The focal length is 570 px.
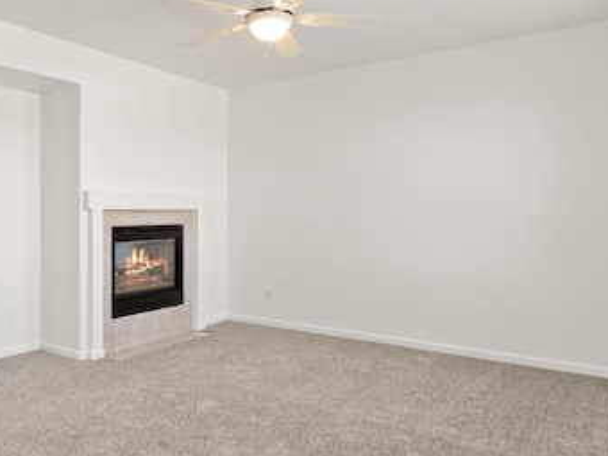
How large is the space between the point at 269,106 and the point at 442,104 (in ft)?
5.95

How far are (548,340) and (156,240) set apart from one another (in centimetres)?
346

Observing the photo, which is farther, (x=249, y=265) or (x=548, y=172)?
(x=249, y=265)

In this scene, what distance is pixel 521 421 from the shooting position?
3599mm

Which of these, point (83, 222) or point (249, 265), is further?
point (249, 265)

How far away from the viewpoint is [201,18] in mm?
3942

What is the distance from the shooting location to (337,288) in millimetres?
5721

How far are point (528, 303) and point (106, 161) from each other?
3.67 m

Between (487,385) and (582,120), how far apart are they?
211cm

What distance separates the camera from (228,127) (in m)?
6.34

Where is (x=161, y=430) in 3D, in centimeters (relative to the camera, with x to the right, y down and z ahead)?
(-80, 113, 313)

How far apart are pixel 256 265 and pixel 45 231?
2302 millimetres

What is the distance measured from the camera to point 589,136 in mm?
4619

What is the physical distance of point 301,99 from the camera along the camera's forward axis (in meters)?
5.85

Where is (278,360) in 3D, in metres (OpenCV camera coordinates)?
(-0.24, 1.08, 4.73)

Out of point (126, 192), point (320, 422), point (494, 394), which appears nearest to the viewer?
point (320, 422)

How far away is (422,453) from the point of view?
3.05 m

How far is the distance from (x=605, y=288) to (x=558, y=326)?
43 cm

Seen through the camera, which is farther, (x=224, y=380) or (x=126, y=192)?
(x=126, y=192)

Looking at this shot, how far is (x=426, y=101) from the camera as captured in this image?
17.1 ft

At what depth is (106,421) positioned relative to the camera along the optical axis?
3.21 m

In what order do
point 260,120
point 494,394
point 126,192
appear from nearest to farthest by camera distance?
point 494,394 → point 126,192 → point 260,120

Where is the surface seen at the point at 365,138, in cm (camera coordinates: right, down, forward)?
(56, -86, 553)
